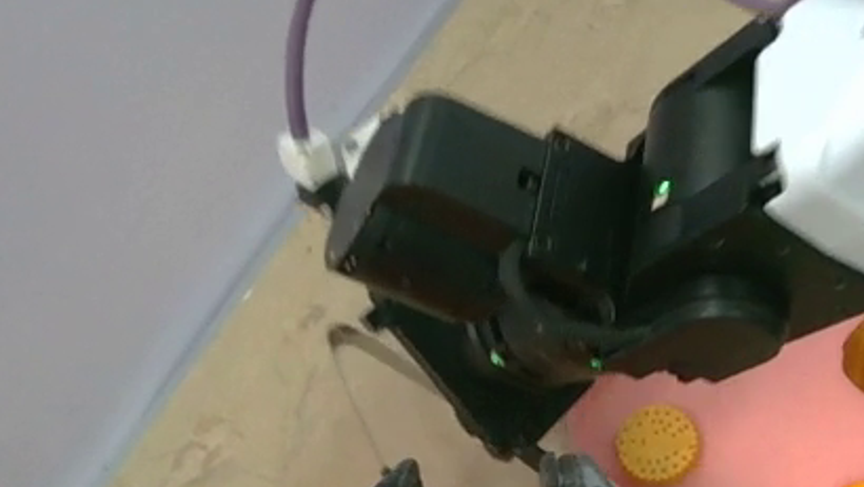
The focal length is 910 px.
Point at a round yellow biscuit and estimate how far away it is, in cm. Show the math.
Location: (658, 437)
Edges: (616, 444), (700, 444)
Span in the image = 700 − 616 = 84 px
True span ≈ 4.8 cm
Depth = focal length × true span ÷ span in the image = 910 × 4.8 ÷ 84 = 52.0 cm
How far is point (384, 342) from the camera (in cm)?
61.8
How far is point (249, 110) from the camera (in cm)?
68.3
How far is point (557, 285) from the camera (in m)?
0.264
